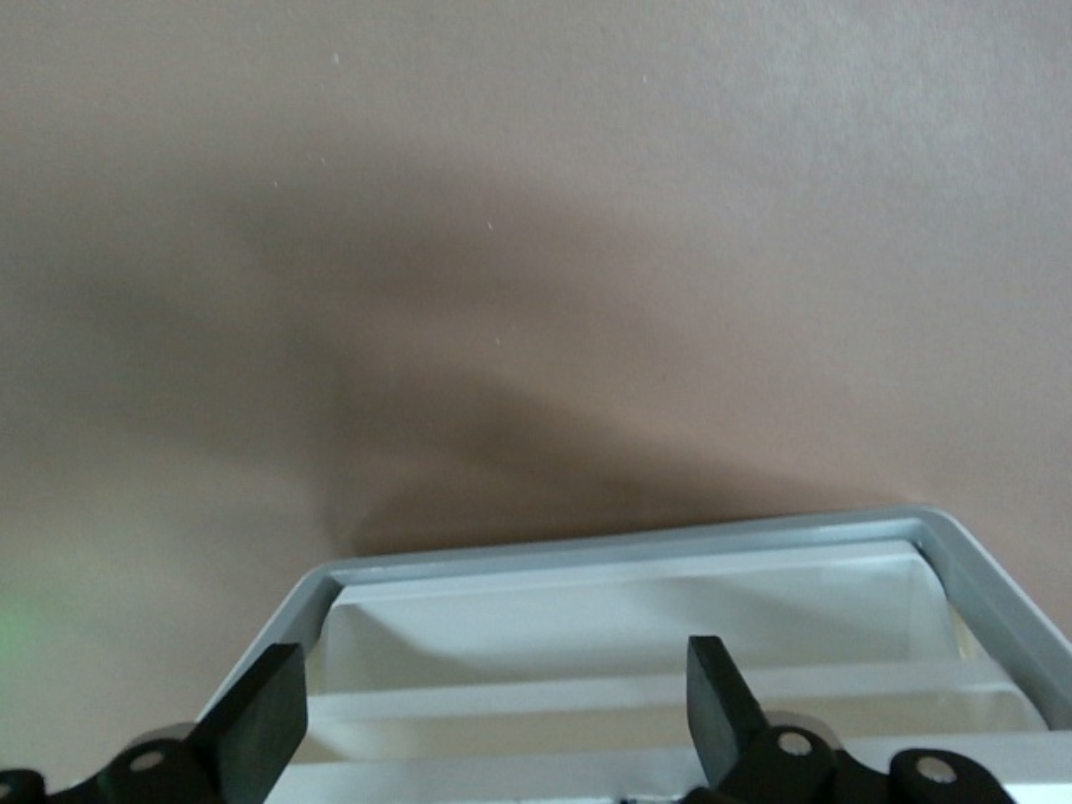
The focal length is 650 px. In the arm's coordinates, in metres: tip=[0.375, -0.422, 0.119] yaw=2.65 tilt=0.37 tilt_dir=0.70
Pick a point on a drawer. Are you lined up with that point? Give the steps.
Drawer: at (635, 622)
Spot straight below the gripper: (556, 434)
Error right in the picture: about 0.036 m
Error up in the picture: about -0.069 m
Picture right, in the arm's axes = (cos(yaw), sin(yaw)) = (cos(2.65), sin(2.65)) = (-0.882, 0.472)
Picture up, in the arm's axes = (-sin(yaw), cos(yaw)) = (-0.472, -0.882)
Move = error right * picture right + error up * picture up = 0.036 * (-0.882, 0.472) + (-0.069) * (-0.472, -0.882) = (0.001, 0.078) m
New position = tip + move = (0.375, -0.422) + (0.001, 0.078) = (0.376, -0.344) m
Length of the move = sqrt(0.001^2 + 0.078^2) = 0.078 m
Lined up (within 0.02 m)? 0.078 >= 0.02, so no
